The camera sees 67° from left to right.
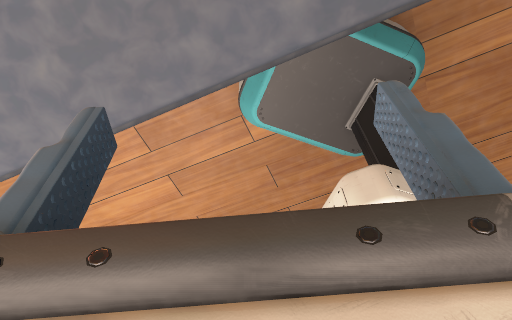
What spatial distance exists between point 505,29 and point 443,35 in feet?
0.706

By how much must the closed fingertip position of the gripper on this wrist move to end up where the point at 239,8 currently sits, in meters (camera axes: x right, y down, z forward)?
(-0.018, -0.195, 0.382)

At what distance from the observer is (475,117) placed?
1.548 meters

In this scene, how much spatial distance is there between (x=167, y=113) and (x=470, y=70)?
1.151m

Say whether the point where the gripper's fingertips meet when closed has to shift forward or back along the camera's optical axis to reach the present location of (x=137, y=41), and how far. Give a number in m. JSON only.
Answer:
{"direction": "forward", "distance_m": 0.404}

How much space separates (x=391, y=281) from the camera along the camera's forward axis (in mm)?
63

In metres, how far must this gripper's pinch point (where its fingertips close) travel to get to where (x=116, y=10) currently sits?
0.465

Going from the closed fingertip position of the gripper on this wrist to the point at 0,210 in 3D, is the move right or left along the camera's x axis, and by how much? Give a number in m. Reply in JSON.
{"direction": "left", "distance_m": 0.064}

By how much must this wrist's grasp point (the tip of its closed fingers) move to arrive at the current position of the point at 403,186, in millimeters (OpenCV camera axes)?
(211, 56, 376)

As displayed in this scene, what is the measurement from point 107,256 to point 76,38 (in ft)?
1.892

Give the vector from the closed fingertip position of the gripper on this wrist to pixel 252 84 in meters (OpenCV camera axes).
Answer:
(-0.005, -0.215, 1.035)

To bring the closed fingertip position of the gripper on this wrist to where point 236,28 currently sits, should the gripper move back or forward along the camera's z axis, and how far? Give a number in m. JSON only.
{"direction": "forward", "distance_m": 0.398}

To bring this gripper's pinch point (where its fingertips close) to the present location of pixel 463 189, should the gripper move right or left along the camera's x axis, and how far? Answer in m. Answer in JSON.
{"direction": "right", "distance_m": 0.059}

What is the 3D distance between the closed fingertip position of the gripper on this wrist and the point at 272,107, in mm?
1047

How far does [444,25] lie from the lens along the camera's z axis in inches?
52.73

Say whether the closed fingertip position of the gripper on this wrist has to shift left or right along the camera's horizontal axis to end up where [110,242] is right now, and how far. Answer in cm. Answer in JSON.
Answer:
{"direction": "left", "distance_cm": 2.3}

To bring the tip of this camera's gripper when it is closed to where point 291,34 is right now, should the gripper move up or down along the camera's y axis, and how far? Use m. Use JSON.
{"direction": "up", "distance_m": 0.165}

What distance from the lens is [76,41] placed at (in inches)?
22.23

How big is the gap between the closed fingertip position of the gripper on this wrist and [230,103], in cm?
133.9

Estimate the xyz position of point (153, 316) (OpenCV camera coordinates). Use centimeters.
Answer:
(-1.6, 2.5, 6.1)
